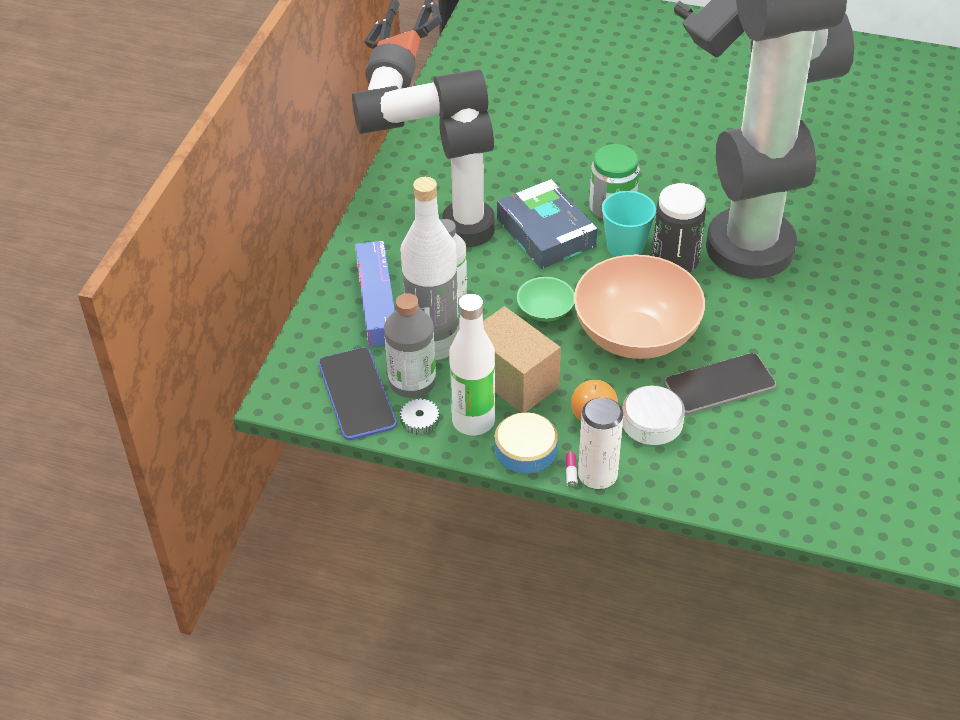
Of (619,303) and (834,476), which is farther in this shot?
(619,303)

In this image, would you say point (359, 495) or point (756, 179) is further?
point (359, 495)

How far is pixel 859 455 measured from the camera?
199.1cm

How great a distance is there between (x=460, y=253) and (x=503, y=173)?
1.034ft

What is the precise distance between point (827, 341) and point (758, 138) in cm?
31.4

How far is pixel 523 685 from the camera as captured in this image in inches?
97.10

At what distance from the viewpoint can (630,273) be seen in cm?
217.6

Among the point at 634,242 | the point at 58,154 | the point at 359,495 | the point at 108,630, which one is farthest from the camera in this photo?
the point at 58,154

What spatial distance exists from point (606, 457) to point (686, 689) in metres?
0.723

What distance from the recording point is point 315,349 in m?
2.135

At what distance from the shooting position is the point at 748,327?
2154 mm

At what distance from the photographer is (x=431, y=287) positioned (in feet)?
6.589

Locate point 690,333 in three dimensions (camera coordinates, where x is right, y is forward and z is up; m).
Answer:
(0.296, 2.059, 0.037)

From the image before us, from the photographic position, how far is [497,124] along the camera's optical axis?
2480 millimetres

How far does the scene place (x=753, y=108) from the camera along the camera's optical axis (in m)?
2.040

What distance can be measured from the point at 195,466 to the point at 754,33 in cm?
112.6

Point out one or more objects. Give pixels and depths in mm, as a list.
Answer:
- jar [679,225]: 2148 mm
- can [600,442]: 1879 mm

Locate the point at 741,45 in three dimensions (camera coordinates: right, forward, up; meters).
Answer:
(0.468, 2.623, 0.563)
